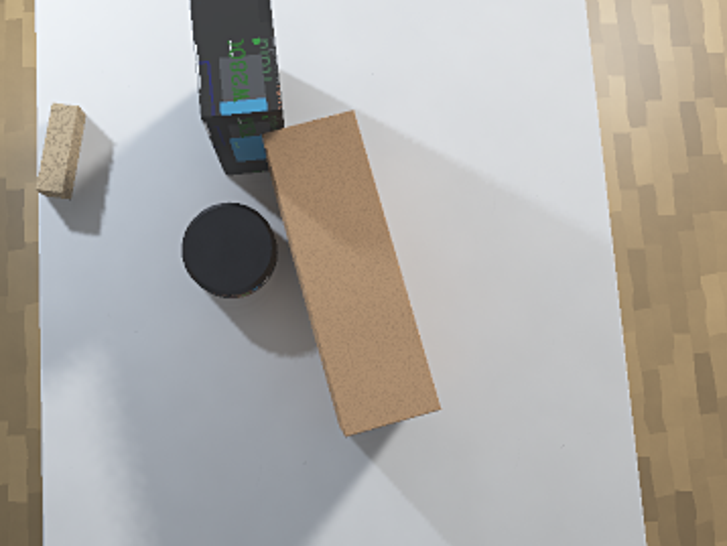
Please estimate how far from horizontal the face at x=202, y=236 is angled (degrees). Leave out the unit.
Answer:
1
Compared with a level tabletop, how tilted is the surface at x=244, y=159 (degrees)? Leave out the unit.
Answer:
90
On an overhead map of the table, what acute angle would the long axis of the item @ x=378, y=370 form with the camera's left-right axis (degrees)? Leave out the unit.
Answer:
74
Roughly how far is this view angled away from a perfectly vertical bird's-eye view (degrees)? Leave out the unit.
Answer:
8
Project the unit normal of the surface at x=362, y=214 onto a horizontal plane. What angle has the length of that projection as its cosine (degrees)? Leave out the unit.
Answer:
90
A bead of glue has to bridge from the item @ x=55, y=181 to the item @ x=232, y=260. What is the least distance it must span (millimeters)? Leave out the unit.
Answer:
118
